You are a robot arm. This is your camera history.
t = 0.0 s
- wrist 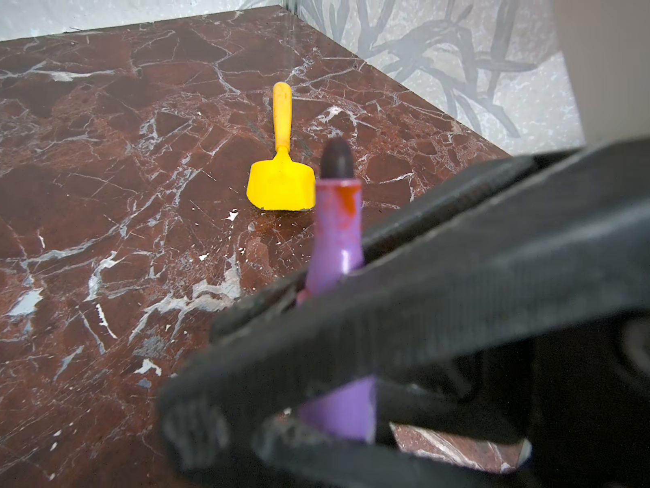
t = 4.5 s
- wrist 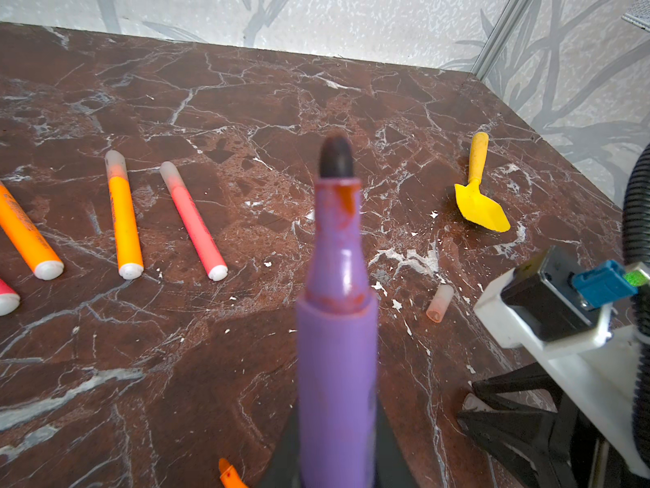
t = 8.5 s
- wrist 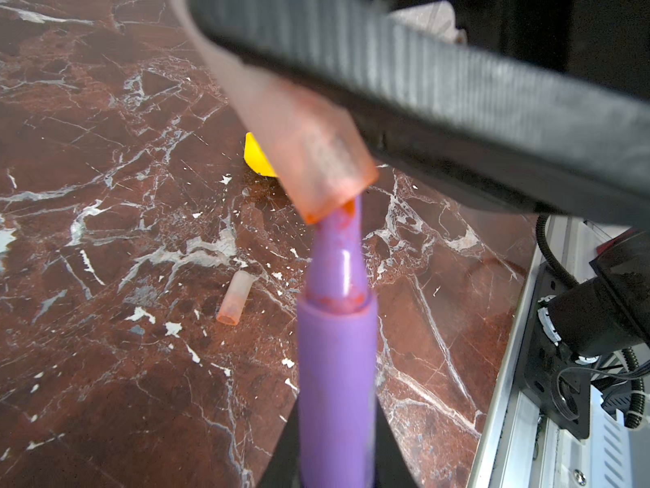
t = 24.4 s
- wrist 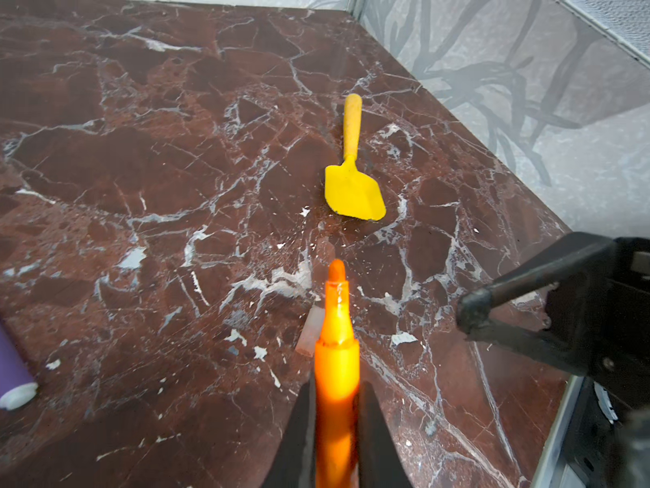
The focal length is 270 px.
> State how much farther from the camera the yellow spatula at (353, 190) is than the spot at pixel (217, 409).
13 centimetres
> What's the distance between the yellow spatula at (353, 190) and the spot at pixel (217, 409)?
24 centimetres
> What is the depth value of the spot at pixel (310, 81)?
43 centimetres
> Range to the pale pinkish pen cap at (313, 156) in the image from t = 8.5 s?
4 centimetres
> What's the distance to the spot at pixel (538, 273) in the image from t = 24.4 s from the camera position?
12 centimetres
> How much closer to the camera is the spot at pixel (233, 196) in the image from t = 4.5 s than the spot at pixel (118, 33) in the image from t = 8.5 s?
6 centimetres
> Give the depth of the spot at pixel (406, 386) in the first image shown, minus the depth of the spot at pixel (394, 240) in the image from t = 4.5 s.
-24 centimetres
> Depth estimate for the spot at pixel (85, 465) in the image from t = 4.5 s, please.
16 centimetres
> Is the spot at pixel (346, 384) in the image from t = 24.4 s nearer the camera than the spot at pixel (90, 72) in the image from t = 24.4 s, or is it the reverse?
The spot at pixel (346, 384) in the image from t = 24.4 s
